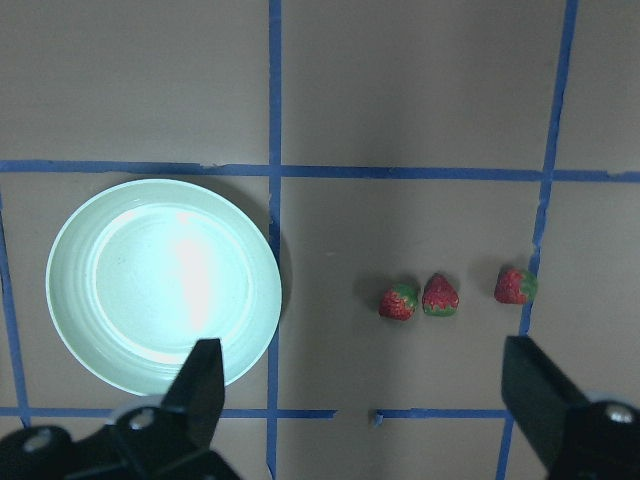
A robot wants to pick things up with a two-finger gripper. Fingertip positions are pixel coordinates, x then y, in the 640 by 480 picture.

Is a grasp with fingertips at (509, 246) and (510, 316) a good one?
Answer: Yes

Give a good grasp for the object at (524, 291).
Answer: [[489, 308], [532, 260]]

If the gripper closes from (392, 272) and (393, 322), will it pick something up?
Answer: Yes

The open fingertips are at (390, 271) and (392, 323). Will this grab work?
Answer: Yes

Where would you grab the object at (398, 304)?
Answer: [[395, 325], [398, 267]]

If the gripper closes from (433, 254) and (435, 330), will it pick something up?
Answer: Yes

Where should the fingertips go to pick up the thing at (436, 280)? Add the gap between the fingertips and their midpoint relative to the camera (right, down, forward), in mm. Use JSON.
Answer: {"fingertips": [[418, 329], [459, 260]], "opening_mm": 75, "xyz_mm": [102, 52, 428]}

